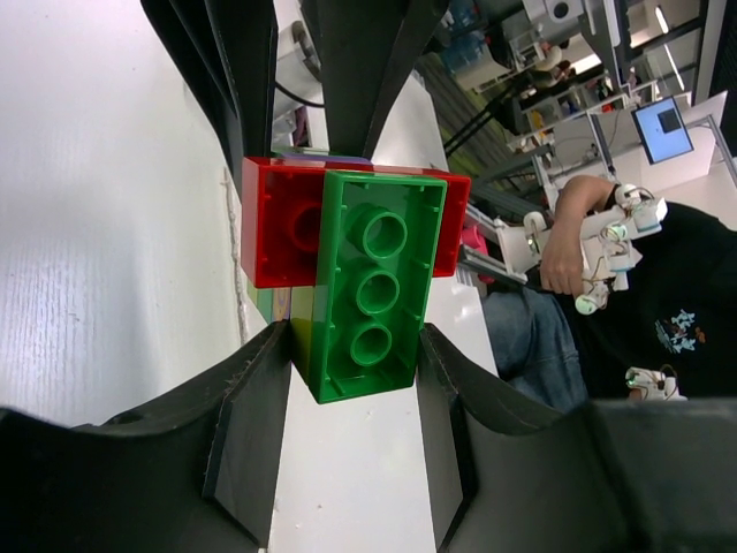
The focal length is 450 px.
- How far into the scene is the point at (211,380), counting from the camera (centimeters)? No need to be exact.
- 9 cm
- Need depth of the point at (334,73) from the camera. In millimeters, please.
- 165 mm
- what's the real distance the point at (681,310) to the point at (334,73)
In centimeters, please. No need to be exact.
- 101 cm
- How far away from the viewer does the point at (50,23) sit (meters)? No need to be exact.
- 0.30 m
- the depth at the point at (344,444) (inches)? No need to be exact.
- 17 in
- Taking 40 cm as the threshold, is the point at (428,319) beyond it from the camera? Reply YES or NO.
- YES
